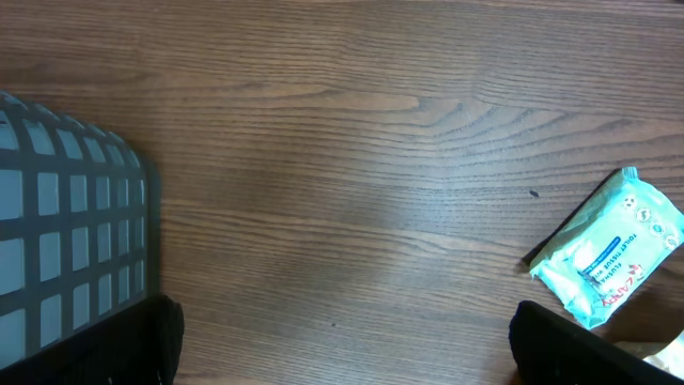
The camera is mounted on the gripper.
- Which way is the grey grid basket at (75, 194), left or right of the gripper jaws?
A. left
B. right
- A.
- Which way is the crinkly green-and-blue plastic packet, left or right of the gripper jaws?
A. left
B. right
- B.
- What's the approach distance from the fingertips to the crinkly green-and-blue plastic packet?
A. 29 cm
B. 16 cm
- B.
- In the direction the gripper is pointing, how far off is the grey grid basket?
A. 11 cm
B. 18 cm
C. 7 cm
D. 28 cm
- A.
